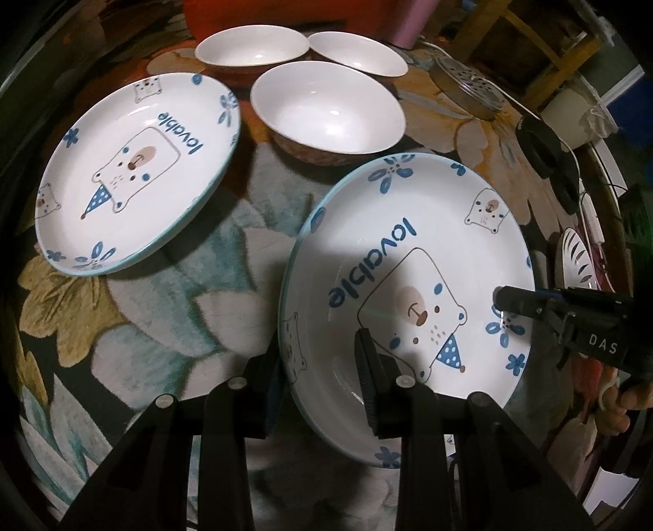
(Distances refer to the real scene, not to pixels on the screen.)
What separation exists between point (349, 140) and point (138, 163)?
174 mm

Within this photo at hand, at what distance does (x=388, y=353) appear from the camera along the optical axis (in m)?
0.14

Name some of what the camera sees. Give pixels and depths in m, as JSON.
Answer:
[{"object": "round metal lid", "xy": [465, 88], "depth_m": 0.246}]

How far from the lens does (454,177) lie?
0.14 metres

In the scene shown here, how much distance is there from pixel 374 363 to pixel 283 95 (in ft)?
0.64

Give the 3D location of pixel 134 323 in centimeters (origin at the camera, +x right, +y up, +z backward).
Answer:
(-12.6, -3.3, -12.9)

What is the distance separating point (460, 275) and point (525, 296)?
2.09 inches

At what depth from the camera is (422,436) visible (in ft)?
0.17

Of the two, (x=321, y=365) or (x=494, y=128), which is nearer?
(x=321, y=365)

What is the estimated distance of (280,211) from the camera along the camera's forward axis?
0.17 meters

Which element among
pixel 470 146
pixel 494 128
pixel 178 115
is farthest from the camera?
pixel 494 128

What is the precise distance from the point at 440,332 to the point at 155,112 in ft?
0.97

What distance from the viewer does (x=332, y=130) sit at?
0.603 feet

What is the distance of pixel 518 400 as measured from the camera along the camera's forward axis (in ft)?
0.60

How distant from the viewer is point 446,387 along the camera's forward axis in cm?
14.7

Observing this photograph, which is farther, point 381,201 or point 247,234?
point 247,234

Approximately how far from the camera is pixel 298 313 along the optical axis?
4.47 inches

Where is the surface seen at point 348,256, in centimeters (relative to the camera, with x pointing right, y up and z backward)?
(1.2, 0.9, -13.3)
